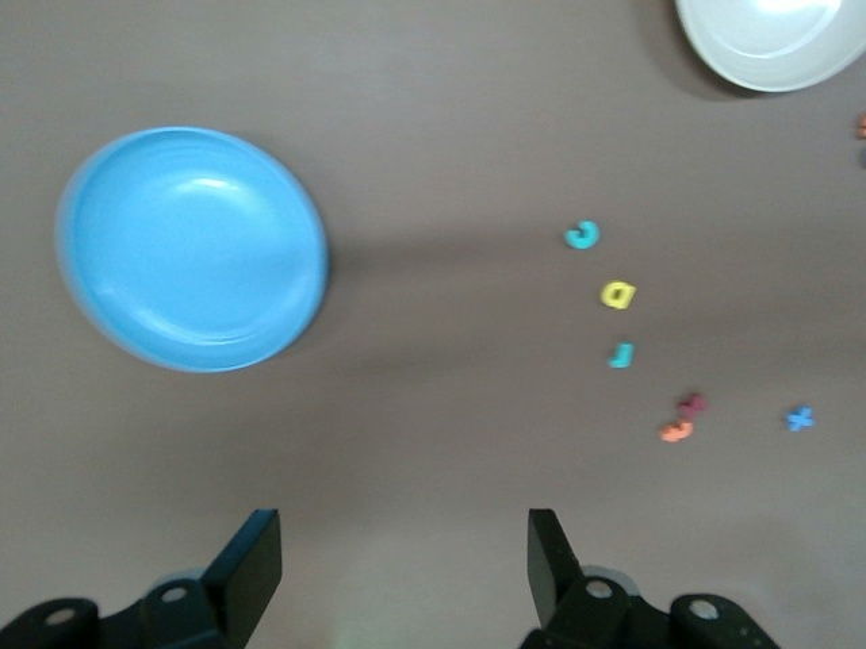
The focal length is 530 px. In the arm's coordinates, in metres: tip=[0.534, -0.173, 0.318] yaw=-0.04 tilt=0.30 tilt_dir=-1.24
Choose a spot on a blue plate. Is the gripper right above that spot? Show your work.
Blue plate: pixel (194, 246)
Where the gripper would land: (383, 270)
Gap right in the image ≈ -0.155 m
Gap up in the image ≈ 0.030 m
Image right, in the arm's axes = (cos(yaw), sin(yaw)) = (cos(-0.04), sin(-0.04)) = (0.999, -0.040)
Image up, in the arm's axes = (-sin(yaw), cos(yaw)) = (0.040, 0.999)
Move = gap right * image right + gap up * image up = -0.155 * (0.999, -0.040) + 0.030 * (0.040, 0.999) = (-0.154, 0.036) m
New position = tip + move = (0.534, -0.173) + (-0.154, 0.036) = (0.380, -0.137) m
Length of the move = sqrt((-0.154)^2 + 0.036^2) = 0.158 m
Lined up (within 0.02 m)? 0.158 >= 0.02, so no
